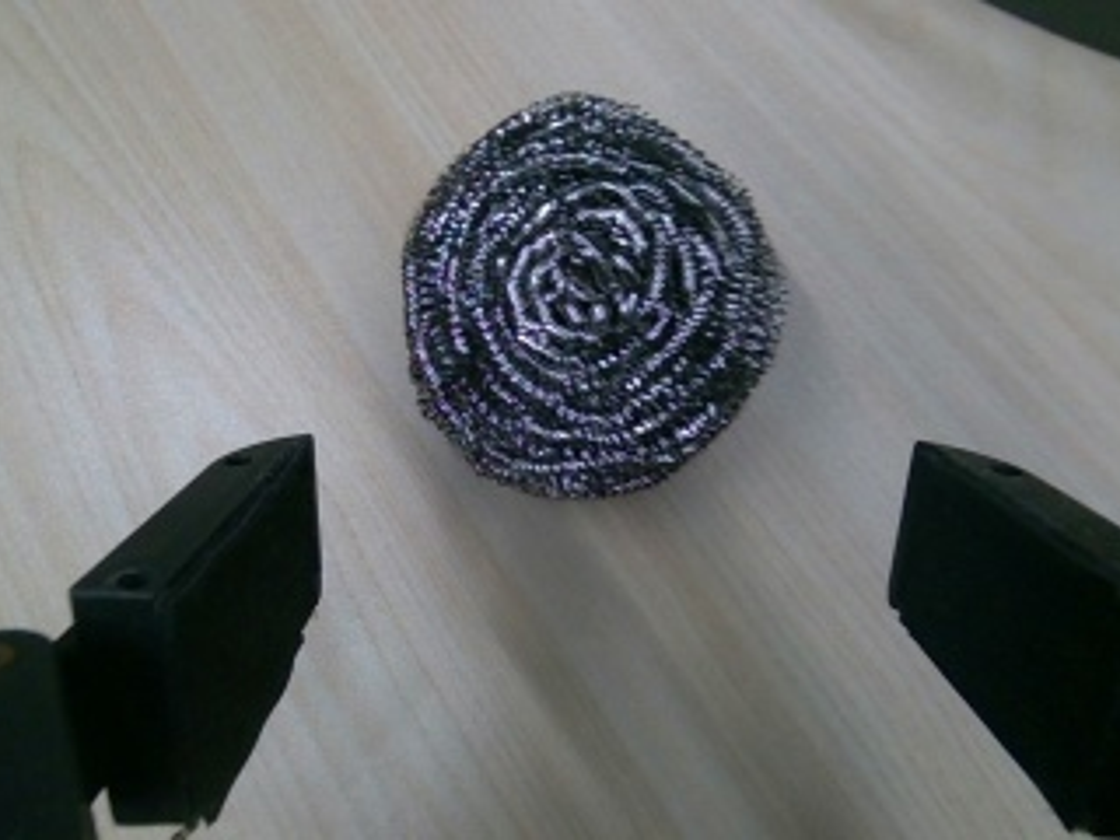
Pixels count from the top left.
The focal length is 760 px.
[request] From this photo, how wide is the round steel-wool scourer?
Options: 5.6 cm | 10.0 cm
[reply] 5.6 cm
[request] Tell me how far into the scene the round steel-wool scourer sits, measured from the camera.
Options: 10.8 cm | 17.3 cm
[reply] 10.8 cm
